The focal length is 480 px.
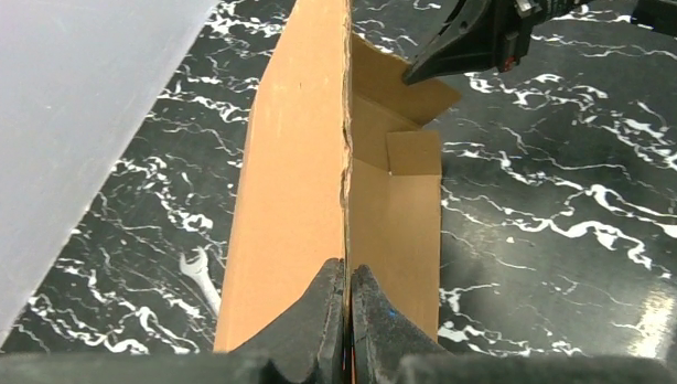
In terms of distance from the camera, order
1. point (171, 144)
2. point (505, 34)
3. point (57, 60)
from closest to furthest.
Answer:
point (505, 34) < point (57, 60) < point (171, 144)

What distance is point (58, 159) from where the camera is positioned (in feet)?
2.067

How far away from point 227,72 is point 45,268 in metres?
0.370

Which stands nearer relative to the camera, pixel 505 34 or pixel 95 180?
pixel 505 34

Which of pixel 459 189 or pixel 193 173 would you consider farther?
pixel 193 173

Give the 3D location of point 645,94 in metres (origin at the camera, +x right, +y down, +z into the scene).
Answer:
(0.332, -0.106, 0.505)

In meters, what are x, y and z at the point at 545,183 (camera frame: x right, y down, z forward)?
(0.220, -0.009, 0.499)

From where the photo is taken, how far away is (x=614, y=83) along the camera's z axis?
0.520m

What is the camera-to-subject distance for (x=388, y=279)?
0.462 meters

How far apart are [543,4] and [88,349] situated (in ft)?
2.019

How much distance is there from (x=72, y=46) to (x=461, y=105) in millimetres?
481

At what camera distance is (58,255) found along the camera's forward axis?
0.660 meters

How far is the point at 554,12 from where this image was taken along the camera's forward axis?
373 millimetres

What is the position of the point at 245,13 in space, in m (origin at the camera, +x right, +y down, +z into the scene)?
(-0.140, -0.268, 0.737)

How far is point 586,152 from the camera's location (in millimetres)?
499

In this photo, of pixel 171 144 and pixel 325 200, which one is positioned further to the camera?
pixel 171 144

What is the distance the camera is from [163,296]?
584 millimetres

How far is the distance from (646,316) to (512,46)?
0.276 m

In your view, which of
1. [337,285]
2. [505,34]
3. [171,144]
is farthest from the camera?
[171,144]

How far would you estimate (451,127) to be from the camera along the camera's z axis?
0.559 m

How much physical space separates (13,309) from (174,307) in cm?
24.3

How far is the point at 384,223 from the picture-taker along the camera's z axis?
473 mm

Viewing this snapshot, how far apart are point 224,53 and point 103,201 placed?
0.273 m
